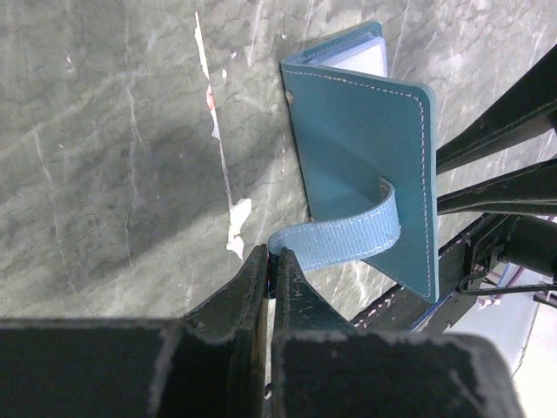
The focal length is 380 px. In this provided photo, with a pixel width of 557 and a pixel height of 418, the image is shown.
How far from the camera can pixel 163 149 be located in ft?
0.506

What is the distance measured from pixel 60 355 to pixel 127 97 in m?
0.125

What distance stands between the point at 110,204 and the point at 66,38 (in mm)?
58

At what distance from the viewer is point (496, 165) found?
0.387 m

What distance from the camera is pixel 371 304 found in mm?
305

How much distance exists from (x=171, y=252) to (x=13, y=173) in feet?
0.222

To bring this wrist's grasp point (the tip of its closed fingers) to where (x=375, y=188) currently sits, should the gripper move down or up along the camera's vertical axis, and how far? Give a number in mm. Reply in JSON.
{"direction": "up", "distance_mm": 27}

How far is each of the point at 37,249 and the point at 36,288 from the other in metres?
0.015

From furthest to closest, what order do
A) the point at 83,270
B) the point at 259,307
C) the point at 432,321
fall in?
the point at 432,321, the point at 83,270, the point at 259,307

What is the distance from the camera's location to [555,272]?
1.299 ft

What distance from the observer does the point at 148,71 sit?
0.141m

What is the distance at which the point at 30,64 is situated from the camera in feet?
0.389

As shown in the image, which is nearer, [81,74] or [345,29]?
[81,74]

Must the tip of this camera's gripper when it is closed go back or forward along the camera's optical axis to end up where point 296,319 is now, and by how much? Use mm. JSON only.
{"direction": "back", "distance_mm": 70}

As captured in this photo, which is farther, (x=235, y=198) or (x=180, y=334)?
(x=235, y=198)

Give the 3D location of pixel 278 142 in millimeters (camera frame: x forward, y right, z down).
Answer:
(191, 0, -34)

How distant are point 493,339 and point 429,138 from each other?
61.4cm

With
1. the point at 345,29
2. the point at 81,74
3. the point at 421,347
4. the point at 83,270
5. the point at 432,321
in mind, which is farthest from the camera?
the point at 432,321

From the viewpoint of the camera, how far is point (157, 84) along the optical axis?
0.145 m

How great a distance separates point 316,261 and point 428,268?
4.9 centimetres

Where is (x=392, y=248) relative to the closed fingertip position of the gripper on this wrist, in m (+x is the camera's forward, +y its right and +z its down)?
(0.017, 0.051, -0.001)

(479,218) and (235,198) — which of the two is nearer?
(235,198)

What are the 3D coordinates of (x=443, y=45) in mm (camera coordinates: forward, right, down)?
(259, 116, -115)

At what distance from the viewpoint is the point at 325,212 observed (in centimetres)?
20.6

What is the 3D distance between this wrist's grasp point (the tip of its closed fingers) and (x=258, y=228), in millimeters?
52

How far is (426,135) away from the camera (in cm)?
12.3

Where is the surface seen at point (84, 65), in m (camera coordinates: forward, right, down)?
(0.128, -0.065, -0.048)
